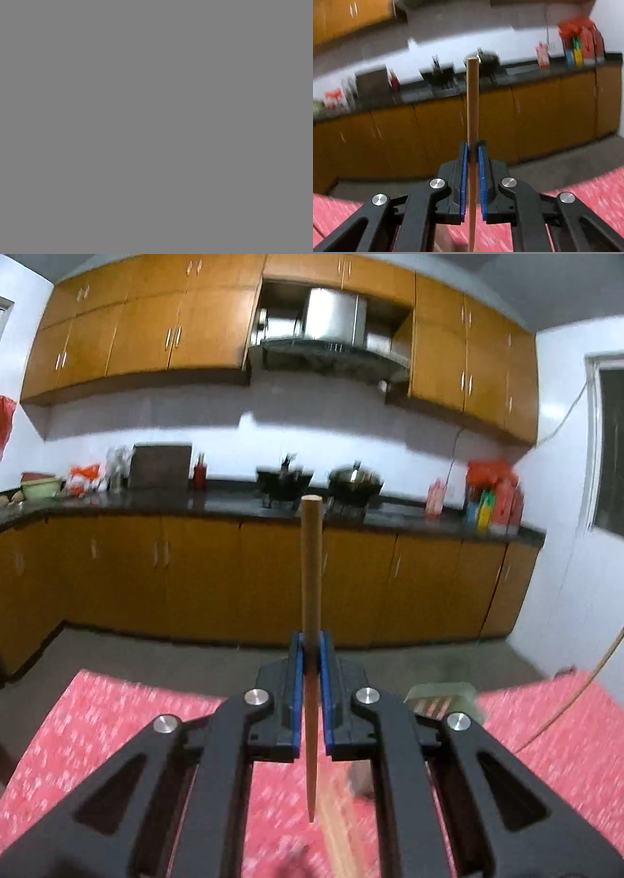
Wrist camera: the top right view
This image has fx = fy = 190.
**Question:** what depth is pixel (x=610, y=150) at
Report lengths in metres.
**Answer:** About 1.36 m.

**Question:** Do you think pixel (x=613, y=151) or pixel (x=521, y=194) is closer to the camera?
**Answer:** Pixel (x=521, y=194) is closer.

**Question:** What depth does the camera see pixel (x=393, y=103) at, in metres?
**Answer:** About 1.36 m from the camera.

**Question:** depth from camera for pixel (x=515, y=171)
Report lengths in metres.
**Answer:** Roughly 1.51 m.

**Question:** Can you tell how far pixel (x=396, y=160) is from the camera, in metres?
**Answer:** About 1.53 m.

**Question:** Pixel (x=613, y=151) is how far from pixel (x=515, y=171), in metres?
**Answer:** Around 0.94 m.

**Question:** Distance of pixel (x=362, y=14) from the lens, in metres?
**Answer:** 1.27 m, roughly.

